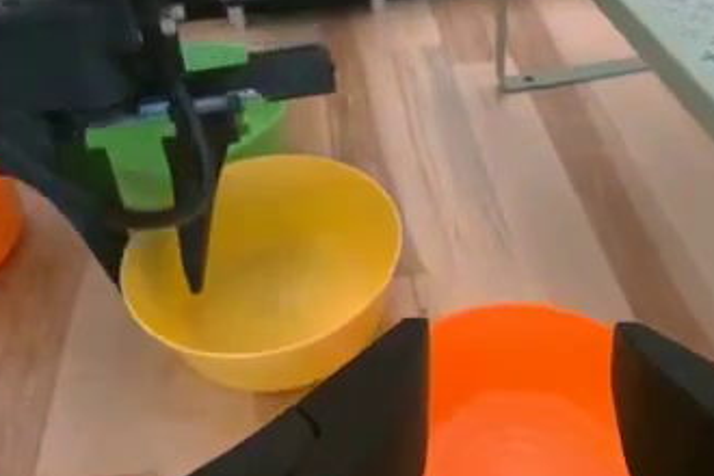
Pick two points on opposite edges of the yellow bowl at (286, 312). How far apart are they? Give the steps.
Physical size ≈ 11.4 cm
Edges: (176, 348), (383, 191)
Size in pixels = sqrt((383 - 176)^2 + (348 - 191)^2) = 260 px
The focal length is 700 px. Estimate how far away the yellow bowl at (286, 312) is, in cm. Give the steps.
Distance = focal length * physical size / size in pixels = 700 * 11.4 / 260 = 30.7 cm
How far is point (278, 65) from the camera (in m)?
0.286
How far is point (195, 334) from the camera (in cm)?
31.6
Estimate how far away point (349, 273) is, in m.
0.347
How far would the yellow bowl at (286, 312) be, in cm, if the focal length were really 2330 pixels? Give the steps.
Distance = focal length * physical size / size in pixels = 2330 * 11.4 / 260 = 102.2 cm
